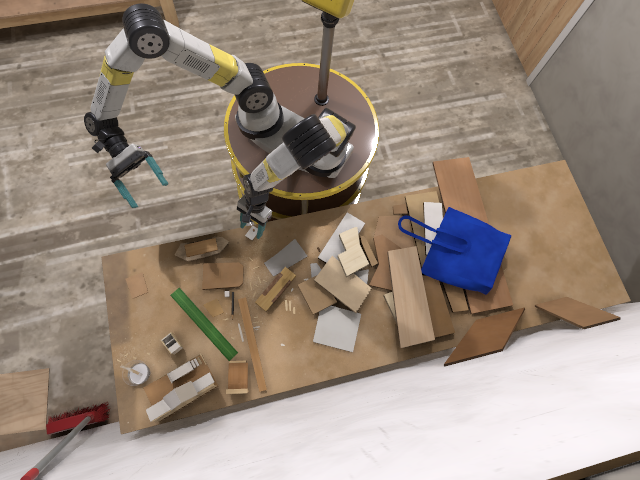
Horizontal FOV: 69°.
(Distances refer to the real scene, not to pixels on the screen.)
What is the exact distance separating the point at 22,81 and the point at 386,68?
86.38 inches

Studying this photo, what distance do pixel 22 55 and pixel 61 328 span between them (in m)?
1.713

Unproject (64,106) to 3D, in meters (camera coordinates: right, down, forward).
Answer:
(-1.490, -0.778, 2.719)

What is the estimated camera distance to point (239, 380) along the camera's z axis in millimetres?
1519

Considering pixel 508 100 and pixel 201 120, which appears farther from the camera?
pixel 508 100

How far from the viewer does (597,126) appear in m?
2.506

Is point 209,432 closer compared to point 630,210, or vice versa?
point 209,432

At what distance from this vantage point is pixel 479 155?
2787 millimetres

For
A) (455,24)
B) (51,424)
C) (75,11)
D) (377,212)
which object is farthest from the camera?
(455,24)

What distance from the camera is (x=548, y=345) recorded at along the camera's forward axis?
51.31 inches

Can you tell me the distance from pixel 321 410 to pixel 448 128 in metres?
2.154

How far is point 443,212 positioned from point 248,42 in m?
1.879

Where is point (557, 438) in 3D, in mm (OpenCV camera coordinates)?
(287, 240, 564)

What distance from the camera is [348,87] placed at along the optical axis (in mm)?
1807

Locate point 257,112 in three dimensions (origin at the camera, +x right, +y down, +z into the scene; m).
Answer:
(-0.210, -0.429, 1.568)

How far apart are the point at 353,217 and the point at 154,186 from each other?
1.362 m

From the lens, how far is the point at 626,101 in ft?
7.519

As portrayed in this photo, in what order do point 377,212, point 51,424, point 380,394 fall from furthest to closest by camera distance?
point 51,424 → point 377,212 → point 380,394

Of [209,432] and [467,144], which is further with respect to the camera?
[467,144]

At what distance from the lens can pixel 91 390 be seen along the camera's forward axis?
222.2cm

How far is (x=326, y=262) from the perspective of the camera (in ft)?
5.497

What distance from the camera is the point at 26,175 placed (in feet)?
8.407

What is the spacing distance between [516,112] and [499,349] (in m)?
1.997
